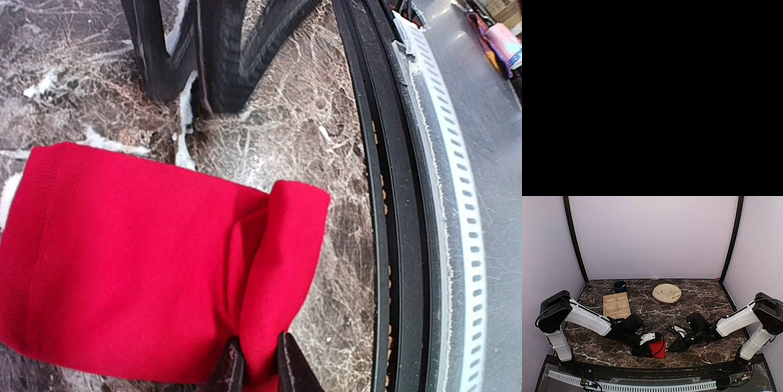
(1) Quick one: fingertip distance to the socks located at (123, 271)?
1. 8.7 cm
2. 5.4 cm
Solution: 2. 5.4 cm
